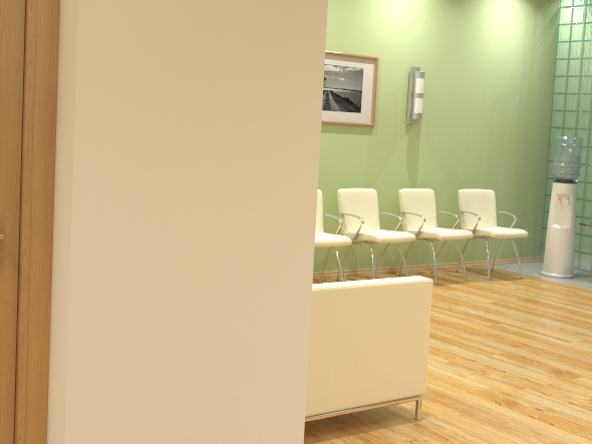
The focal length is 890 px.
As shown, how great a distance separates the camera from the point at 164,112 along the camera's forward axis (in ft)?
10.2

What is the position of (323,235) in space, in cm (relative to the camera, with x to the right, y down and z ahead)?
(25, 12, 802)

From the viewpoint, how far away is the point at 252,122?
3.31m

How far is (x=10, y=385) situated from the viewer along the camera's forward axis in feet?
9.71

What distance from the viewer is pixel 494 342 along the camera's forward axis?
249 inches

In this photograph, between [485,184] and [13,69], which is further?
[485,184]

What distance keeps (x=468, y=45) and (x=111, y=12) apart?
22.9ft

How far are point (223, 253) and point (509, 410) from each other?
7.38 ft

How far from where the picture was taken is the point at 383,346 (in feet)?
14.3

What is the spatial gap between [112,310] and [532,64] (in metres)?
7.91

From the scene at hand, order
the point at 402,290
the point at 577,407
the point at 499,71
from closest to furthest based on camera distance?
the point at 402,290 → the point at 577,407 → the point at 499,71

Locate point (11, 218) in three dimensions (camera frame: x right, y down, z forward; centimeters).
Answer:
(-89, -1, 289)

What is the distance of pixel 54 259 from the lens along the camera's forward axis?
2.97 meters

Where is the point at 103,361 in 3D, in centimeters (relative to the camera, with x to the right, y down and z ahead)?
(-65, 47, 311)

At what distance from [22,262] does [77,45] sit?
0.71 meters

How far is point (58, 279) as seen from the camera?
2.99 meters

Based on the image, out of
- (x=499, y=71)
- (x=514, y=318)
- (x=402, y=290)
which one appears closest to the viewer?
(x=402, y=290)

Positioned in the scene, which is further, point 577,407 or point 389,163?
point 389,163

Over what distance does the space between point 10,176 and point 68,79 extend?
14.1 inches

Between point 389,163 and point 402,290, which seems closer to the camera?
point 402,290

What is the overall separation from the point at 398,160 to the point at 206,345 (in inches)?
235

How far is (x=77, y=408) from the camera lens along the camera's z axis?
308 cm

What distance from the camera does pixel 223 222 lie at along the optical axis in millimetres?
3298
